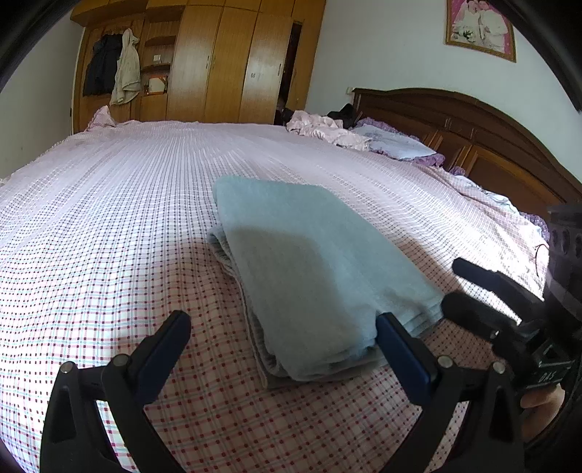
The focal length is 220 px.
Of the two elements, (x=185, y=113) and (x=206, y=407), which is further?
(x=185, y=113)

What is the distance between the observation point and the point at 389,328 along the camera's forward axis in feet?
0.296

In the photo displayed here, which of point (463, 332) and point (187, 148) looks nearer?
point (463, 332)

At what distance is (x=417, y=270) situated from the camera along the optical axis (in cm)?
16.0

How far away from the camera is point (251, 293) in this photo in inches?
4.61

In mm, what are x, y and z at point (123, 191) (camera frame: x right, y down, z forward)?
(-222, -82, 249)

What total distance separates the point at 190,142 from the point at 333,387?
0.647 meters

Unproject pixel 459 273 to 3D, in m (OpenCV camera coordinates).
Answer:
(0.176, 0.023, 0.169)

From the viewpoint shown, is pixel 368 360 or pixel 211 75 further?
pixel 211 75

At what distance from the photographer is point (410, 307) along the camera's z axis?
126mm

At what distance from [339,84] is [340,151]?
178.7 cm

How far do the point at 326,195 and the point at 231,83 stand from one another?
258.1cm

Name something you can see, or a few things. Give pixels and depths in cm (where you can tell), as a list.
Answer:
- pale pillow [397,144]: 109.1 cm
- dark wooden headboard [473,124]
- checked bed sheet [109,218]: 19.5 cm
- pants [309,262]: 14.4 cm

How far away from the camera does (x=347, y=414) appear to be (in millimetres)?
94

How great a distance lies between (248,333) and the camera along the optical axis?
0.127 m

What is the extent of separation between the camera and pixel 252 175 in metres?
0.358

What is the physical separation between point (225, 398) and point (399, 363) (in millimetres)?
86

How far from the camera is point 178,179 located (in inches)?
12.05
